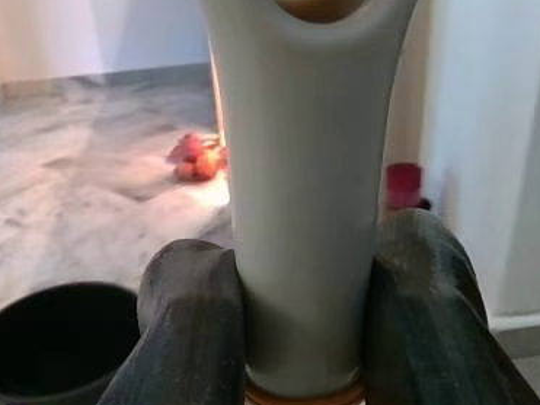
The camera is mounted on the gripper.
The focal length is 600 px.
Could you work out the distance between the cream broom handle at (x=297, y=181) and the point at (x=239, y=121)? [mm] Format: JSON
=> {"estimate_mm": 11}
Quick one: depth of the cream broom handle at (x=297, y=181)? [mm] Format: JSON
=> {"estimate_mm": 76}
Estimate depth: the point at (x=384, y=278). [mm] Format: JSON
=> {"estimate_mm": 82}
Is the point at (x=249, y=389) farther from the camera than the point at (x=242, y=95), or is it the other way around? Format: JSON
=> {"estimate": "point at (x=249, y=389)"}
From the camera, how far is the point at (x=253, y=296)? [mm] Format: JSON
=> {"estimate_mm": 88}
